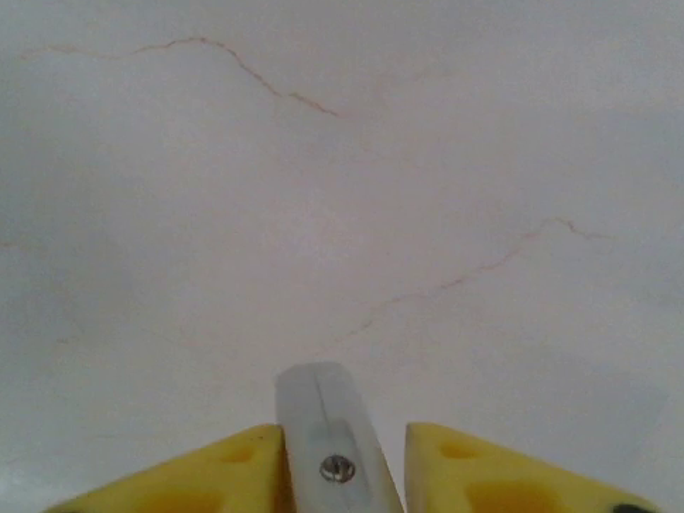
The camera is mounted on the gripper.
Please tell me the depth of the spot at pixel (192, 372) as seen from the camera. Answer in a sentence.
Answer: The camera sees the spot at pixel (192, 372) at a depth of 24.5 cm.
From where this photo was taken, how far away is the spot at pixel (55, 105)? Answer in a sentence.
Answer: The distance from the camera to the spot at pixel (55, 105) comes out to 19.2 cm.
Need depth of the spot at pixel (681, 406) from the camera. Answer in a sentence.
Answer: The spot at pixel (681, 406) lies at roughly 50.8 cm from the camera.
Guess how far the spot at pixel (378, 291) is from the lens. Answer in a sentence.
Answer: Measured from the camera, the spot at pixel (378, 291) is 28.8 cm away.
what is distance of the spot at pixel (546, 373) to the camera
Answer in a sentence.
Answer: The spot at pixel (546, 373) appears at a camera distance of 38.4 cm.
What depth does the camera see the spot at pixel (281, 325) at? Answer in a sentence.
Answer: Relative to the camera, the spot at pixel (281, 325) sits at a depth of 26.4 cm.
